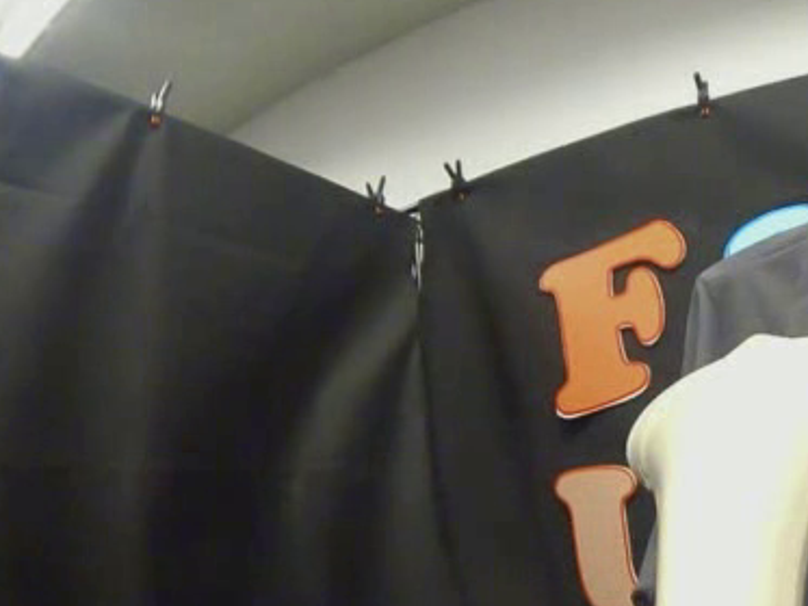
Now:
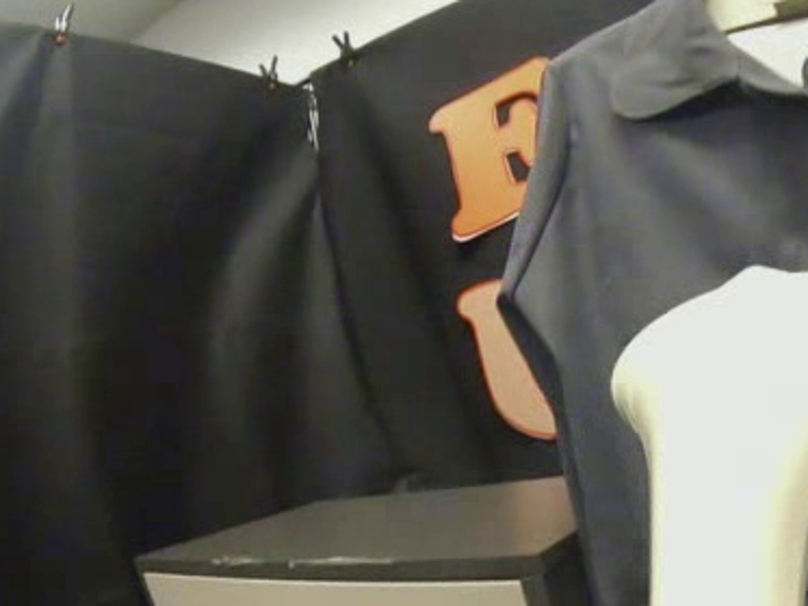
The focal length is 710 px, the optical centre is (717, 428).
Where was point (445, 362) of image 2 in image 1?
[537, 547]
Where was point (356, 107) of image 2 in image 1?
[463, 247]
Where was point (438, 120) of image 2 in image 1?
[550, 277]
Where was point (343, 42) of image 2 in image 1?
[455, 171]
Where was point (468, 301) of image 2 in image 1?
[568, 484]
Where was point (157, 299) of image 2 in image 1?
[232, 435]
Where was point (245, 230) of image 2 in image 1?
[337, 370]
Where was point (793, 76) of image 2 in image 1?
out of view
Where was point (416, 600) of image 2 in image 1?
out of view
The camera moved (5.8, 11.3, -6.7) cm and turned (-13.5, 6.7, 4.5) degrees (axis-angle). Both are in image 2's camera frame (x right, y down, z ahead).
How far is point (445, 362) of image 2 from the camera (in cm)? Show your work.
Same point in image 1: (537, 547)
Lens distortion: too large to triangulate
Depth by eye ~ 128.6 cm
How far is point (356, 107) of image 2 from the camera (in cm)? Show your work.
Same point in image 1: (463, 247)
Lens distortion: too large to triangulate
Depth by eye ~ 128.0 cm
